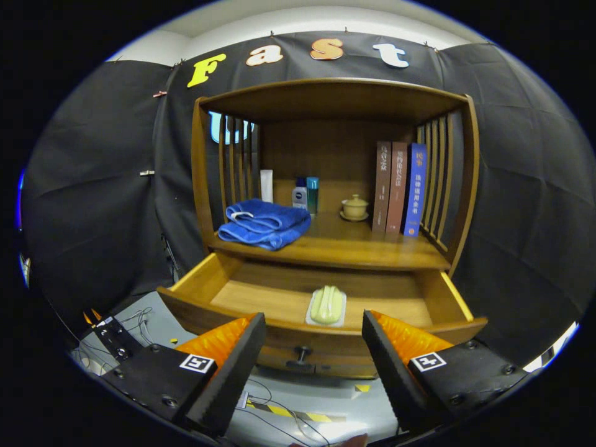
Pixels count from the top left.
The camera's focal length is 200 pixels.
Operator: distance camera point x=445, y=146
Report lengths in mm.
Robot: It's 374 millimetres away.
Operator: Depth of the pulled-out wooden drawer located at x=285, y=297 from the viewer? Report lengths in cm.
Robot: The depth is 42.5 centimetres.
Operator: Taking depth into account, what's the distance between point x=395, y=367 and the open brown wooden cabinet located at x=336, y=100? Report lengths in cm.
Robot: About 50.8 centimetres.
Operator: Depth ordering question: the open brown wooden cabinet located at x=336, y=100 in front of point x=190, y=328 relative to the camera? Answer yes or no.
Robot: No
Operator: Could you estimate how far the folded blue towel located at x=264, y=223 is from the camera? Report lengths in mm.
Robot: The folded blue towel located at x=264, y=223 sits about 454 millimetres away.
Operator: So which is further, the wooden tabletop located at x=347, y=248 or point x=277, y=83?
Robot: The wooden tabletop located at x=347, y=248 is farther.
